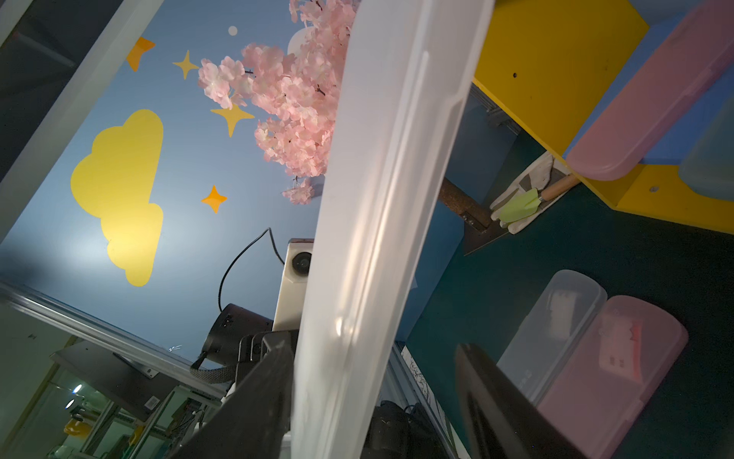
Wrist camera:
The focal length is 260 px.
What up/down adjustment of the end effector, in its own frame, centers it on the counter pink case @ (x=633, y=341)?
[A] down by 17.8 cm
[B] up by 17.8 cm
A
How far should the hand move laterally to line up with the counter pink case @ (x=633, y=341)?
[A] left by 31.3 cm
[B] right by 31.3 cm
B
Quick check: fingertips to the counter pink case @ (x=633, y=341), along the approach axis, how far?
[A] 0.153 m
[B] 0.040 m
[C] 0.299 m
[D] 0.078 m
A
